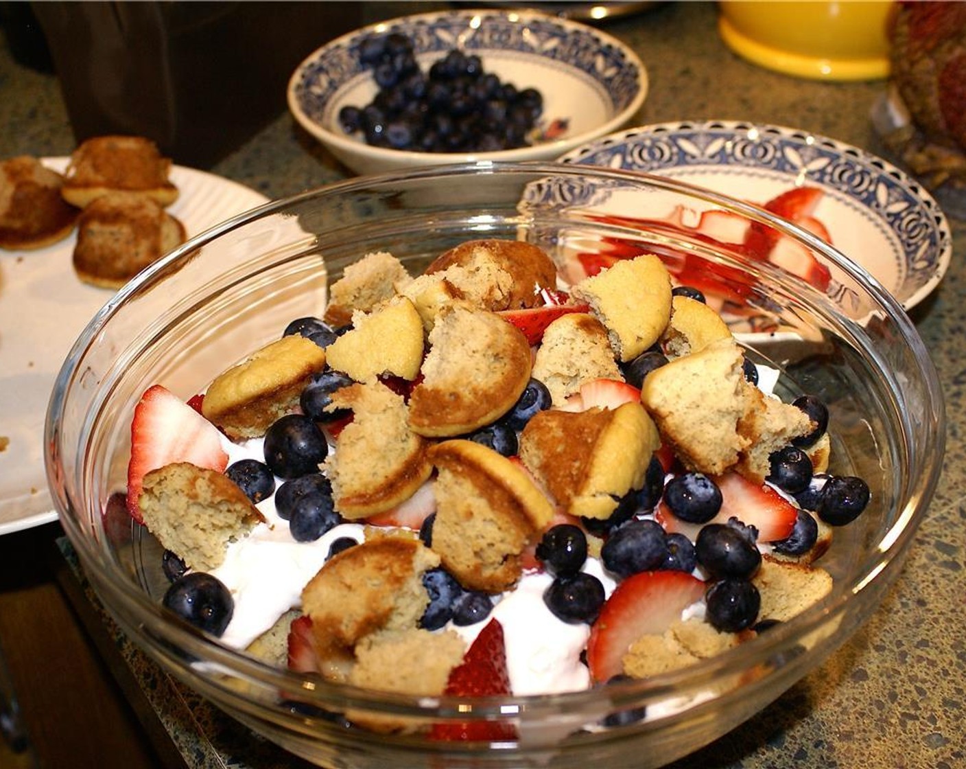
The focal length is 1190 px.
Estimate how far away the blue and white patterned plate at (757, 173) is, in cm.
46.9
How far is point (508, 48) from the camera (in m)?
0.569
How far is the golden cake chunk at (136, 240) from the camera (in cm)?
47.2
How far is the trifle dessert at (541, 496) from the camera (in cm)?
27.3
